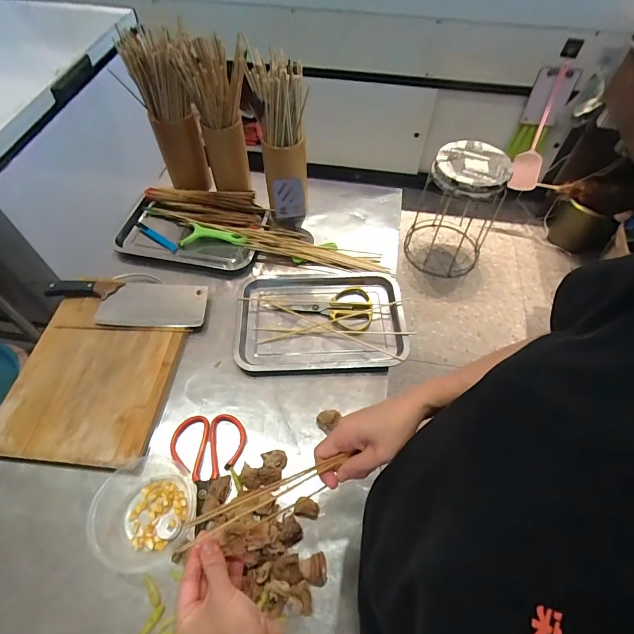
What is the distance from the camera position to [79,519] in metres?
0.541

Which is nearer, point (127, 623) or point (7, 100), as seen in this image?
point (127, 623)

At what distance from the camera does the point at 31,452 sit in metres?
0.570

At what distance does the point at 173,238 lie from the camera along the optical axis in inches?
33.74

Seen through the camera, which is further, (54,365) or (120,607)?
(54,365)

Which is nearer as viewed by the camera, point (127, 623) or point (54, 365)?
point (127, 623)

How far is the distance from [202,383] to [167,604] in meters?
0.297

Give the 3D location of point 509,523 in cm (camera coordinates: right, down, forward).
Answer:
(18.2, 19.6, 36.2)

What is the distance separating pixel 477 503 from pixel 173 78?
2.703ft

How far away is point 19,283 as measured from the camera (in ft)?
4.373

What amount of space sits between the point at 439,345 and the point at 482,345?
17.2 centimetres

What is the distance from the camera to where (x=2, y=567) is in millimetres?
518

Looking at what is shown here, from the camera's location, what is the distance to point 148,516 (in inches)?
20.86

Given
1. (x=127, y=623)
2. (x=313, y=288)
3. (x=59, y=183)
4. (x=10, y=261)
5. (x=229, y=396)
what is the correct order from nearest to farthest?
(x=127, y=623) < (x=229, y=396) < (x=313, y=288) < (x=10, y=261) < (x=59, y=183)

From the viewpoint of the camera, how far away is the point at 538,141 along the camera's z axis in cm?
156.5

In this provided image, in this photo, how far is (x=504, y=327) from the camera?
62.01 inches

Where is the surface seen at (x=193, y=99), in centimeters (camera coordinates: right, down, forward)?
(-23.7, -41.7, 74.7)

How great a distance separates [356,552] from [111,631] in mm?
315

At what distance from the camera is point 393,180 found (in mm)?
2238

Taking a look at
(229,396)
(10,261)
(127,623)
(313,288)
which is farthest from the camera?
(10,261)

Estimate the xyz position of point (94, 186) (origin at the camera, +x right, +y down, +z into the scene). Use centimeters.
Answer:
(-87.8, -51.5, 154.1)

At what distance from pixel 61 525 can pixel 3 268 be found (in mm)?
1096

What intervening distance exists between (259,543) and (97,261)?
1.705 meters
